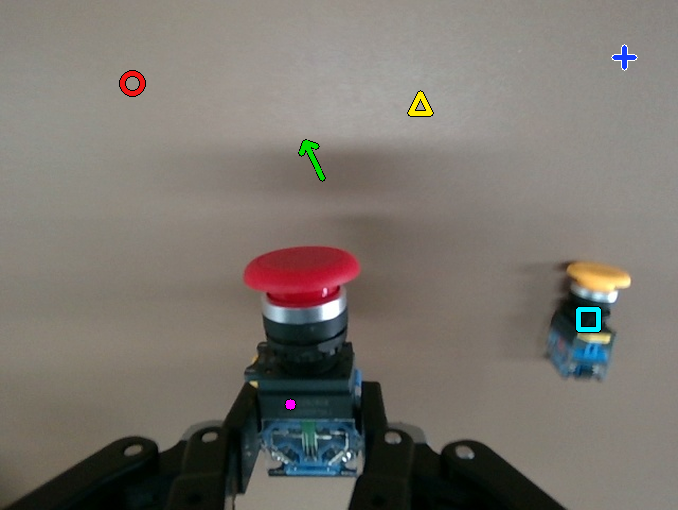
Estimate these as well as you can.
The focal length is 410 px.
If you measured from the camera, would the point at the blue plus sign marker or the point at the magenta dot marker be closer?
The point at the magenta dot marker, by the look of it.
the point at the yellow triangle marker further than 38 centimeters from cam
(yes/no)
No
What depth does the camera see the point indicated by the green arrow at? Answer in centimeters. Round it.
28 centimeters or so.
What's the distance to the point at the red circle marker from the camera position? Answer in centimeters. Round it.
Its depth is about 28 centimeters.
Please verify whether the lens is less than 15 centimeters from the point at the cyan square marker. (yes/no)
No
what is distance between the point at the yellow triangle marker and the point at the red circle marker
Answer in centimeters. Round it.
About 20 centimeters apart.
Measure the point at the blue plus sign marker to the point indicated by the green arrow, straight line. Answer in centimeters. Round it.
~21 centimeters
